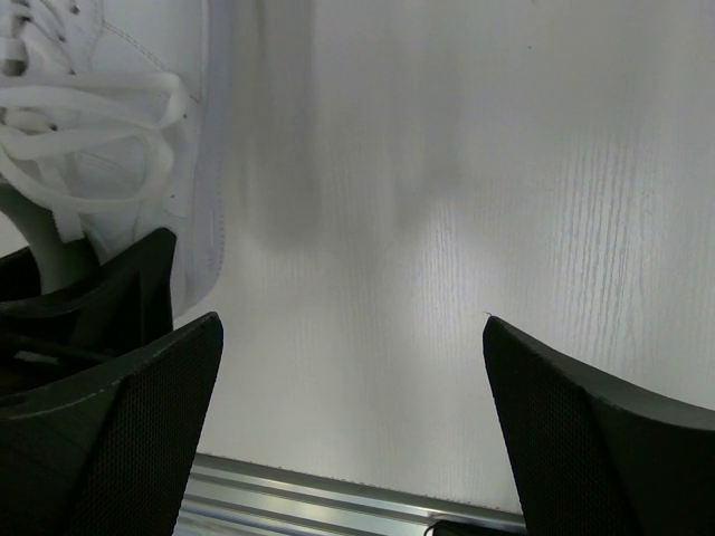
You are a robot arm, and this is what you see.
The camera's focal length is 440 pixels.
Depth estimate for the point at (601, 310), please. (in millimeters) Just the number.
308
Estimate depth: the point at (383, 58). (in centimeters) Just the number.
31.1
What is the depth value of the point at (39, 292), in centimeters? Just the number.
21.7
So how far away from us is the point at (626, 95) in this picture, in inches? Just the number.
10.8
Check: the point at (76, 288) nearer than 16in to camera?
Yes
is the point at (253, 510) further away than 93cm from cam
No
